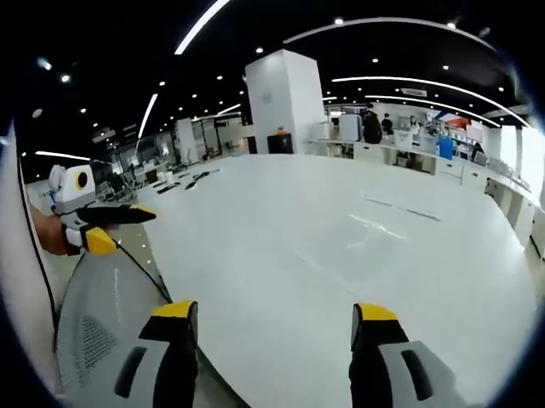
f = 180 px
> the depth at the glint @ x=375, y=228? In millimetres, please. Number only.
377
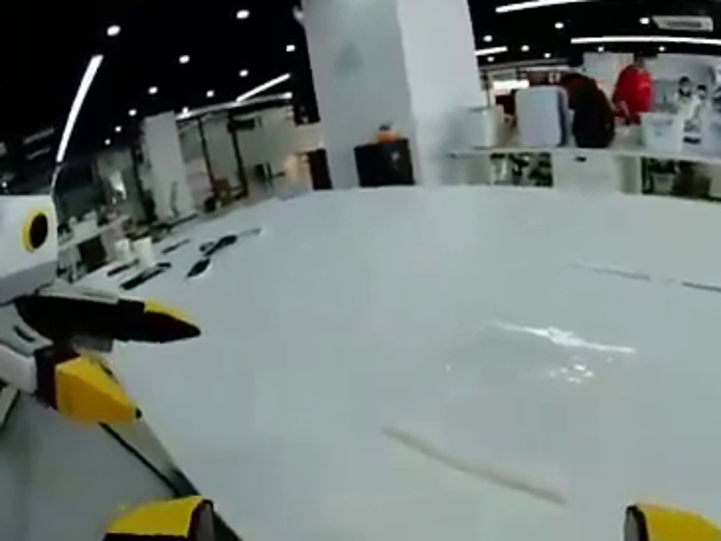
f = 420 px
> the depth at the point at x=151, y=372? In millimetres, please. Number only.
535
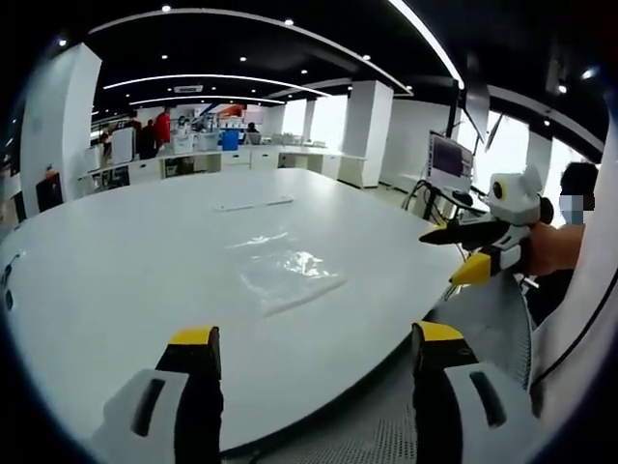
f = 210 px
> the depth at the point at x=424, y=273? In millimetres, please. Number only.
434
